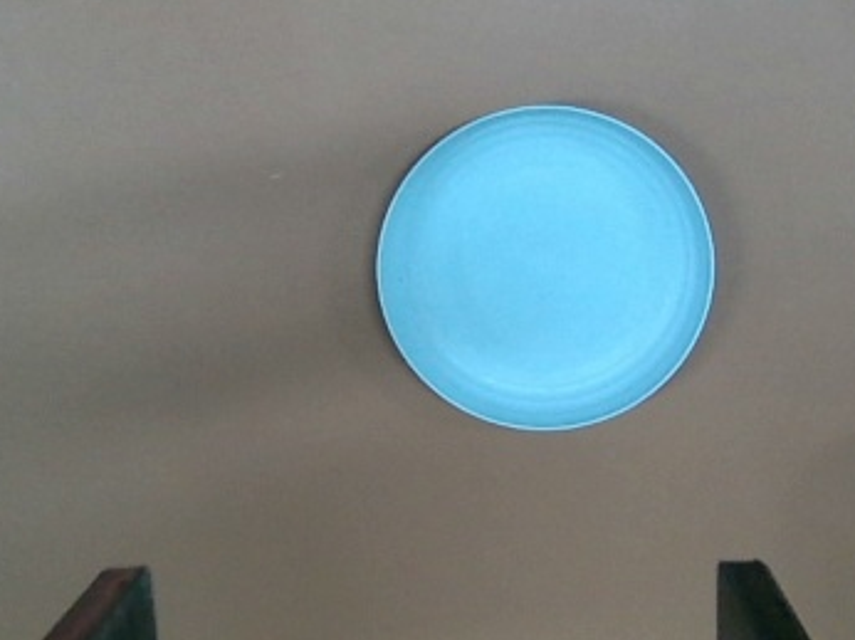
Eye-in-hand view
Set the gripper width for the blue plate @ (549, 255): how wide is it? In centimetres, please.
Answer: 20
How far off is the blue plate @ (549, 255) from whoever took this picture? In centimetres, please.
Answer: 59
